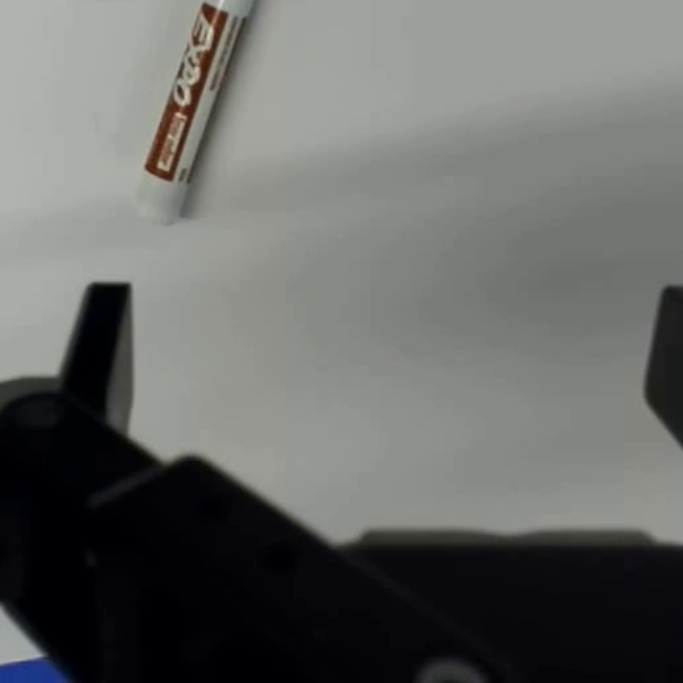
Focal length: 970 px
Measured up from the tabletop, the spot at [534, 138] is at 0 cm.
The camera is 36 cm above the tabletop.
